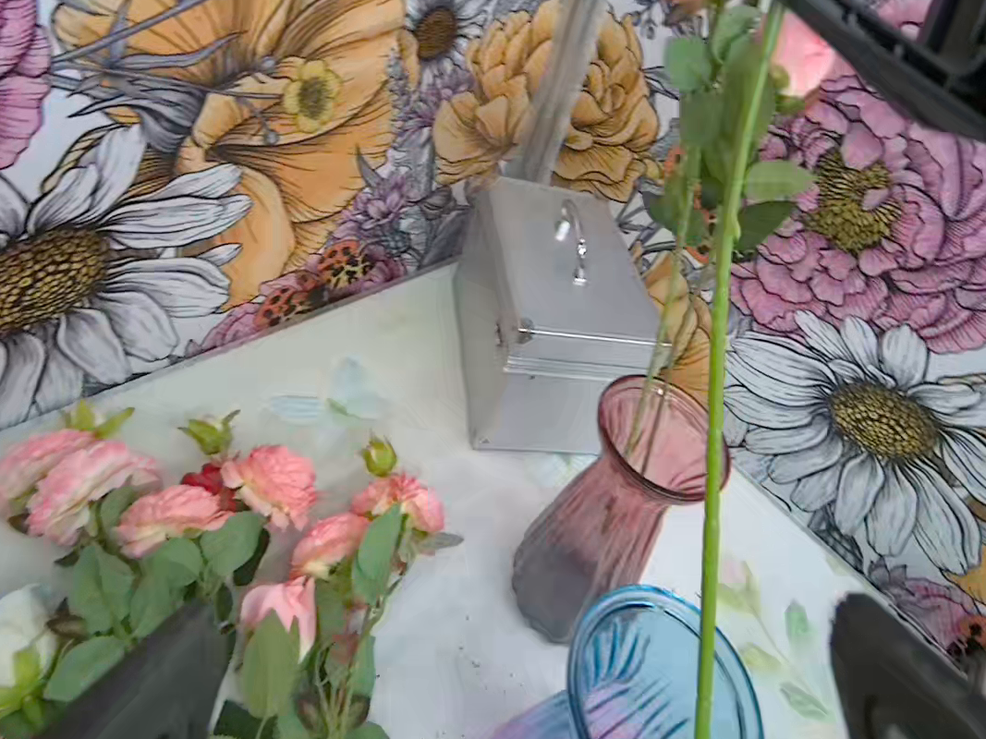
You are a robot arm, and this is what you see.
end effector lateral offset to the rose-tinted vase at pixel [587, 542] = 40 mm right.
fingertip approach distance the rose-tinted vase at pixel [587, 542] = 274 mm.
